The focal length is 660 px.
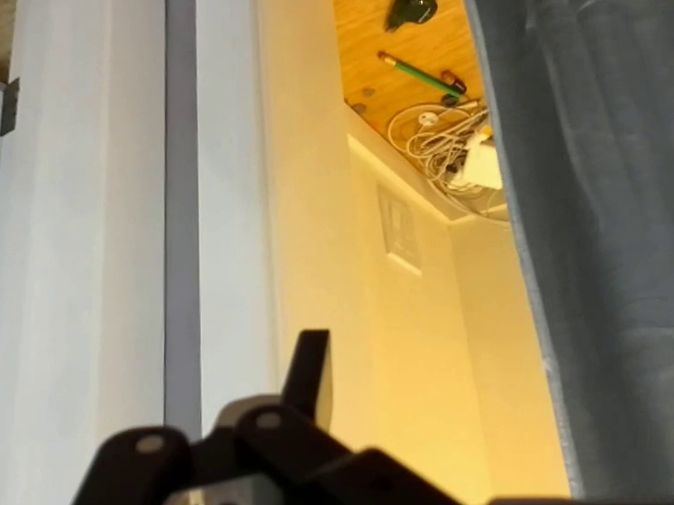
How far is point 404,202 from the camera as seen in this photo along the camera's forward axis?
113.1 cm

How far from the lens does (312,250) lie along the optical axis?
0.55 m

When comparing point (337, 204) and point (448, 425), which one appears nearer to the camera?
point (337, 204)

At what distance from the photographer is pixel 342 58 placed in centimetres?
90.4

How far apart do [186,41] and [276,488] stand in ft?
1.94

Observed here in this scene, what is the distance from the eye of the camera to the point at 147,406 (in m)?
0.50

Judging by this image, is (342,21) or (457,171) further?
(457,171)

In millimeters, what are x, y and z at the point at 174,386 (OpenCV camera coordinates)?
(-123, 103, 511)

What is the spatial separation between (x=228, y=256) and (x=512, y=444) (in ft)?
2.63

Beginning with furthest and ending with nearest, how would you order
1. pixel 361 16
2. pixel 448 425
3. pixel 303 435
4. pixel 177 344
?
pixel 448 425, pixel 361 16, pixel 177 344, pixel 303 435

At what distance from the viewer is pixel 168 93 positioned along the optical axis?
0.63 m

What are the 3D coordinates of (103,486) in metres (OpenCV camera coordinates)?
(-0.034, 0.035, 0.099)

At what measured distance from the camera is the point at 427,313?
1088mm

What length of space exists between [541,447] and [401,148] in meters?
0.57

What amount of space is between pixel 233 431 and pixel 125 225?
0.46 metres

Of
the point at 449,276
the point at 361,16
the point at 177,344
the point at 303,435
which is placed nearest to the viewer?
the point at 303,435

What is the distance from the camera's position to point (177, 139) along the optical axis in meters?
0.60

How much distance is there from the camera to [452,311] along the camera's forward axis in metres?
1.19

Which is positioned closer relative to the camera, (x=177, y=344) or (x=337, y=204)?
(x=177, y=344)

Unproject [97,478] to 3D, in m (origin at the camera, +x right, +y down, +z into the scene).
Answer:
(-0.036, 0.034, 0.101)

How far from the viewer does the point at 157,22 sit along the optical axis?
2.139 feet

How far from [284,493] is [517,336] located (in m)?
1.14

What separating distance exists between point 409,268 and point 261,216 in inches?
23.02
